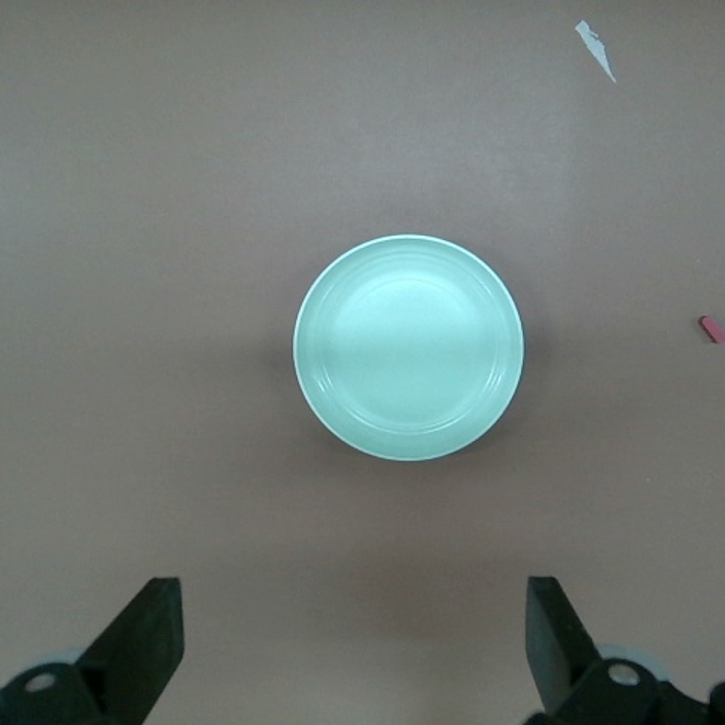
the green plate - width (mm):
196
the green plate camera range (mm):
519
